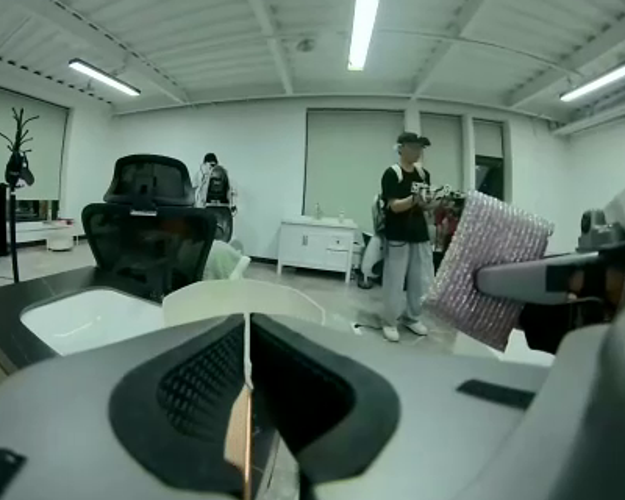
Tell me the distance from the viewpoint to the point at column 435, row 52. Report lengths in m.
2.20 metres.
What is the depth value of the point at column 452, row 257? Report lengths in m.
0.22 metres.
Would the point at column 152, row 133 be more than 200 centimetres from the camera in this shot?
Yes.
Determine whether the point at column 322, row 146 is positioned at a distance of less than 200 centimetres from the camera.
No.
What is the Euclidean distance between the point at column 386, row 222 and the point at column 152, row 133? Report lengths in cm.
419 centimetres.
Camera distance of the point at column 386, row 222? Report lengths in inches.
77 inches.
